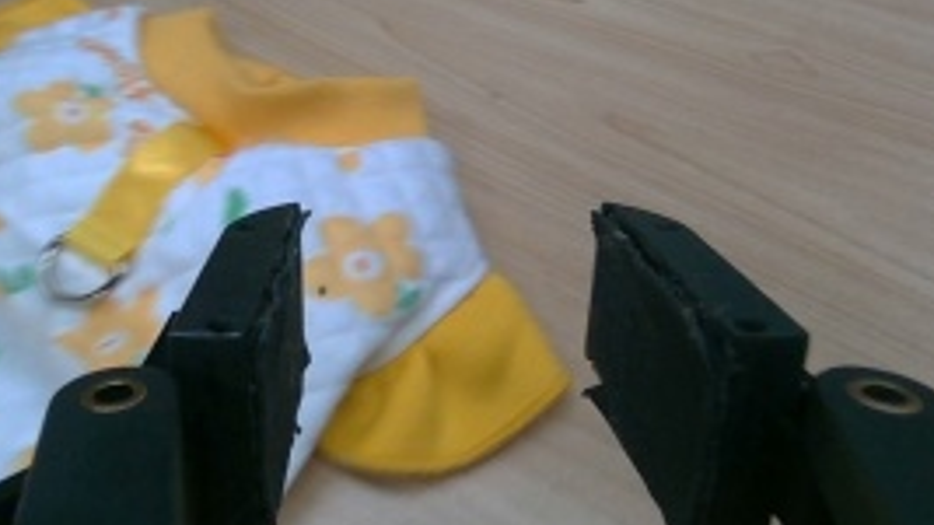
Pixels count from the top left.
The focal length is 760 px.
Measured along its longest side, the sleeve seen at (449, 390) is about 2.1 inches.
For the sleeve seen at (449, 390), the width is 1.1 inches.
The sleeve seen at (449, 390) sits 6.9 inches from the camera.
